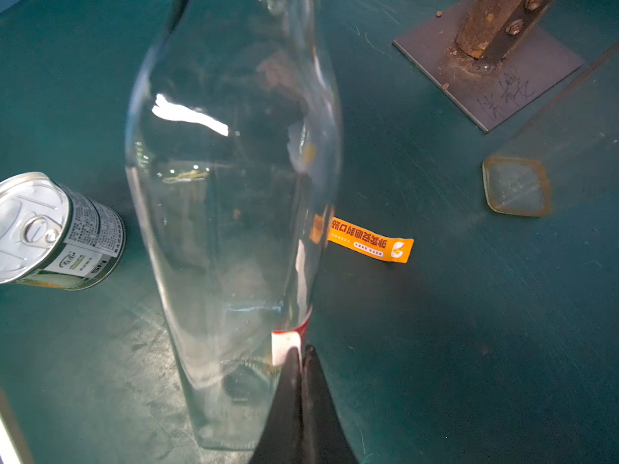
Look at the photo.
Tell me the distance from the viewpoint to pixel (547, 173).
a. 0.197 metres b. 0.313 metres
a
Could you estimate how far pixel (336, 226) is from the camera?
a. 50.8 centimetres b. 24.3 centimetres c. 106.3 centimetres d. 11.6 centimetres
b
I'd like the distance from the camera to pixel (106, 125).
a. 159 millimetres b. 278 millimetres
b
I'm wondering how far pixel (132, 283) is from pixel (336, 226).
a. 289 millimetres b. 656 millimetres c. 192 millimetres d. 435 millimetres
c
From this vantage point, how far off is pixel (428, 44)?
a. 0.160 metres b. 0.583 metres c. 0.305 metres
c
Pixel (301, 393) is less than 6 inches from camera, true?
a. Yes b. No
a
